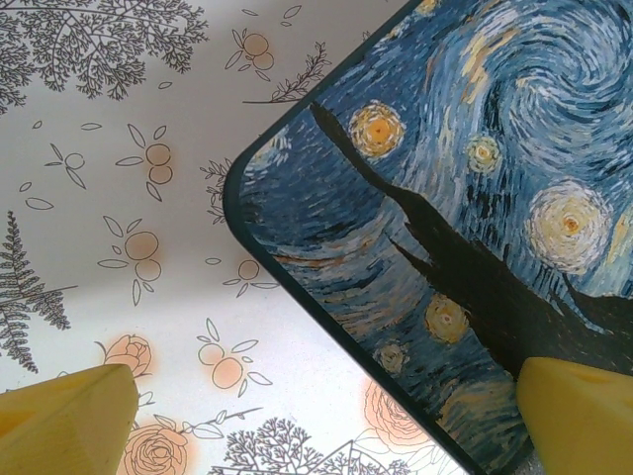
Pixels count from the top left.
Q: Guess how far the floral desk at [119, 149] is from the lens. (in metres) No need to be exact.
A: ~0.15 metres.
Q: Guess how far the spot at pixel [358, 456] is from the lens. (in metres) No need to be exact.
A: ~0.16 metres.
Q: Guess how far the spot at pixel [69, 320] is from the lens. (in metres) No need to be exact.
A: ~0.15 metres.
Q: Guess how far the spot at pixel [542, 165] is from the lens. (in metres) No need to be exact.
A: ~0.09 metres.
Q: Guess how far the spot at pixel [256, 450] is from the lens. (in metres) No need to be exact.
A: ~0.16 metres.
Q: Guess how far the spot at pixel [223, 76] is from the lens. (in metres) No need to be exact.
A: ~0.16 metres.
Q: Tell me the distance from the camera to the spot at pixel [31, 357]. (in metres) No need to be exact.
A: ~0.15 metres.
